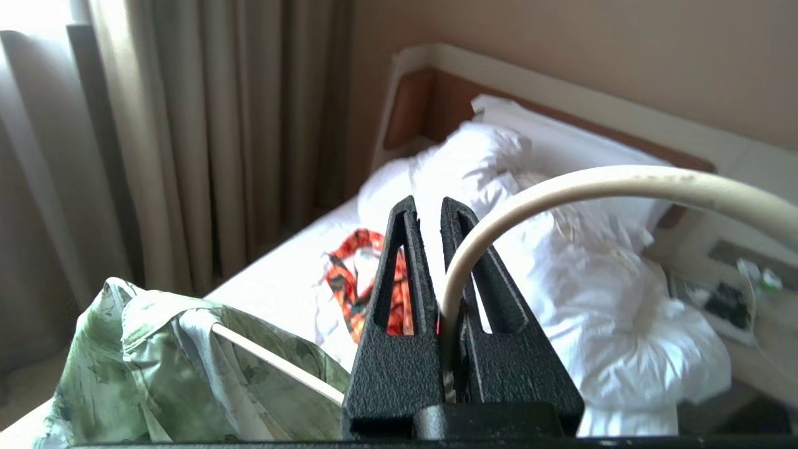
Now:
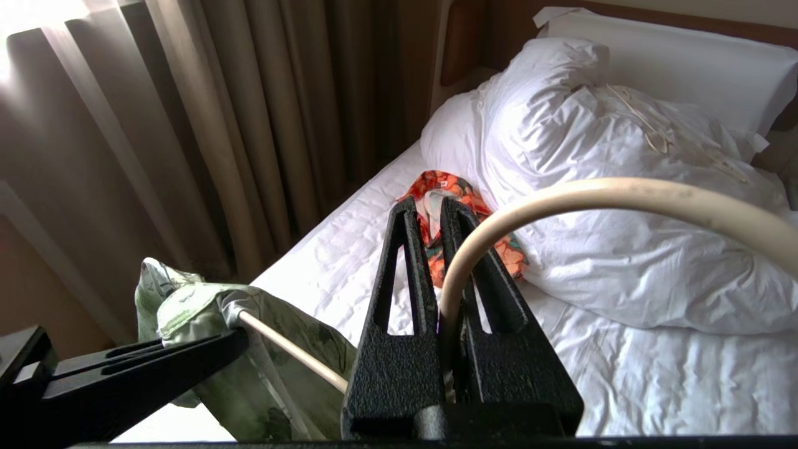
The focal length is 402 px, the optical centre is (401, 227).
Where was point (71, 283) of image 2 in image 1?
out of view
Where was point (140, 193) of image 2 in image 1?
[46, 214]
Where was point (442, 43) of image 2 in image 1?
[389, 111]
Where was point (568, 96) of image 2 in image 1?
[493, 178]
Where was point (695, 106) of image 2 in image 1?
[598, 200]
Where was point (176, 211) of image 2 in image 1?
[86, 237]
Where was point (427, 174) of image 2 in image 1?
[360, 232]
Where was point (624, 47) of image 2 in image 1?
[545, 141]
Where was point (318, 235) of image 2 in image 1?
[242, 281]
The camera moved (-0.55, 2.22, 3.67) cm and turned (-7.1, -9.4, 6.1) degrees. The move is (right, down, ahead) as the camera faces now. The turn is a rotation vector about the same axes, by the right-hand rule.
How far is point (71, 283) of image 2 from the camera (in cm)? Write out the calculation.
Same point in image 1: out of view, so can't triangulate
Depth ≈ 148.6 cm
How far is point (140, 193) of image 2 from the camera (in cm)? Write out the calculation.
Same point in image 1: (46, 214)
Lens distortion: small
Without the rotation = (46, 214) rotated by (7.1, 9.4, -6.1) degrees = (146, 199)
Shift in x = 146 - 140 = 6 px, too small to triangulate
Depth ≈ 155.4 cm
